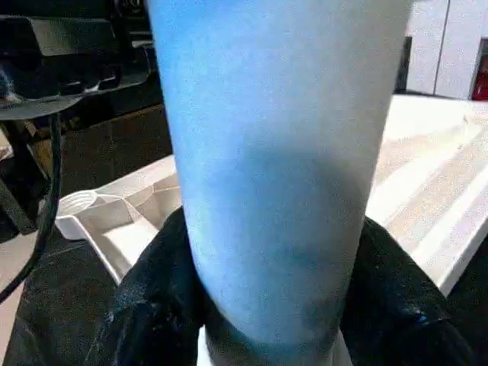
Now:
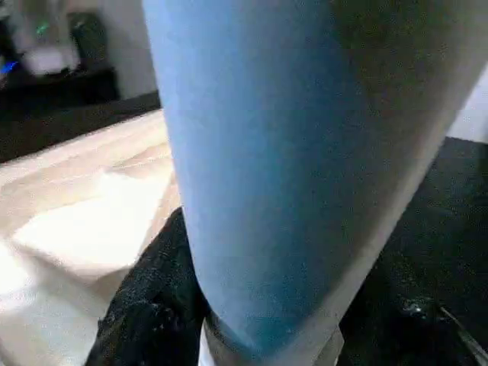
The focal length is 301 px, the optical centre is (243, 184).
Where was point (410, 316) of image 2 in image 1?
on the gripper
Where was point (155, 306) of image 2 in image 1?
on the gripper
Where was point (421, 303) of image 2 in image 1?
on the gripper
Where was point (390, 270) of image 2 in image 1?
on the gripper
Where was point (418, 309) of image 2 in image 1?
on the gripper
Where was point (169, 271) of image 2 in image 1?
on the gripper
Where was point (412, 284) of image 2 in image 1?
on the gripper
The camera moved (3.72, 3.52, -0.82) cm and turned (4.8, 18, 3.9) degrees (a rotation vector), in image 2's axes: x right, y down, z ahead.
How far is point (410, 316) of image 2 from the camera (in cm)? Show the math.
Same point in image 1: it moves with the camera, so can't triangulate
Depth ≈ 6.4 cm
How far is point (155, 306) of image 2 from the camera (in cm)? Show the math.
Same point in image 1: it moves with the camera, so can't triangulate
Depth ≈ 6.3 cm
